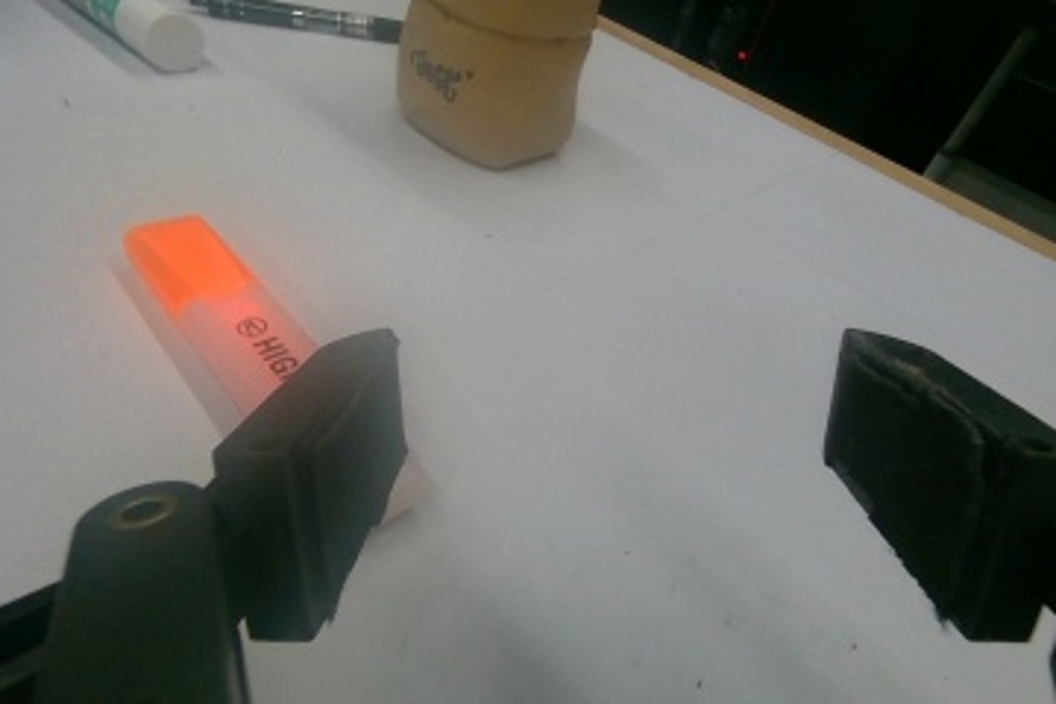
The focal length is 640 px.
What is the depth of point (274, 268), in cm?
20.4
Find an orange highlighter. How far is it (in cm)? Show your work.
Position in the image: (253, 344)
Opposite edges: (180, 330), (250, 271)
Size in pixels = sqrt((250 - 180)^2 + (330 - 271)^2) = 92 px
Physical size ≈ 2.4 cm
Depth = focal length * physical size / size in pixels = 640 * 2.4 / 92 = 16.7 cm
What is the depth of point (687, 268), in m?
0.260
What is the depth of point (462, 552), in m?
0.146
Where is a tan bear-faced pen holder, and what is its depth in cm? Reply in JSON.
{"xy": [494, 51], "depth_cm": 25.0}
